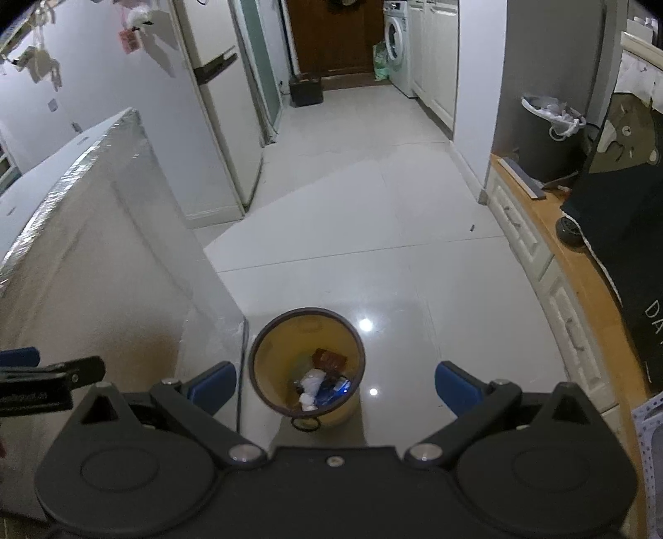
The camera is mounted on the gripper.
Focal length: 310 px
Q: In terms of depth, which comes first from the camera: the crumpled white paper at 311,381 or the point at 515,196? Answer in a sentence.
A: That would be the crumpled white paper at 311,381.
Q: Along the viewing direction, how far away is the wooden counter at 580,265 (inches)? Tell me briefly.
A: Roughly 26.4 inches from the viewpoint.
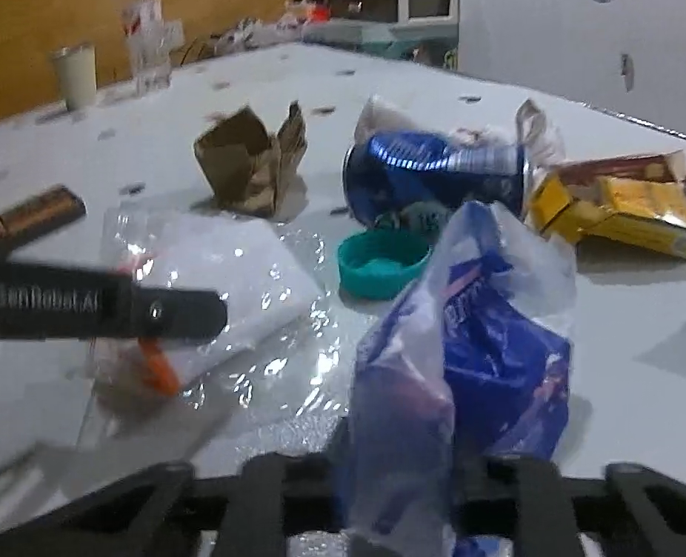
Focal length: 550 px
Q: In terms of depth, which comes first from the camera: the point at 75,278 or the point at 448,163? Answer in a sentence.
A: That would be the point at 75,278.
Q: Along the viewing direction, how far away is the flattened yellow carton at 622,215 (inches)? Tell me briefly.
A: Roughly 10.7 inches from the viewpoint.
